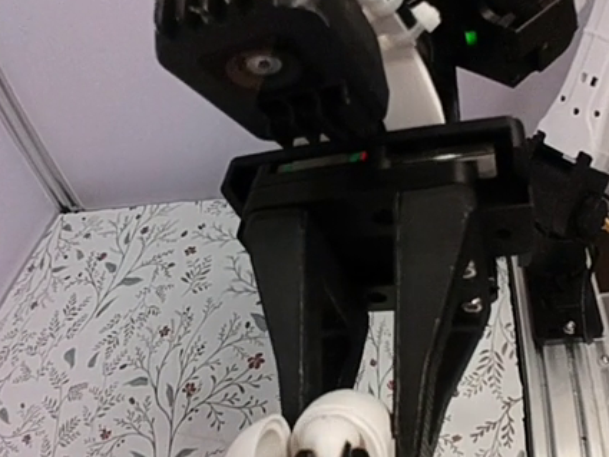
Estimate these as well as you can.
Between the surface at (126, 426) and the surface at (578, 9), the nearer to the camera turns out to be the surface at (578, 9).
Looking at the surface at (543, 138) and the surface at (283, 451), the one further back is the surface at (543, 138).
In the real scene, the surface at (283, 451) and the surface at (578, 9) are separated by 265 mm, point to point.
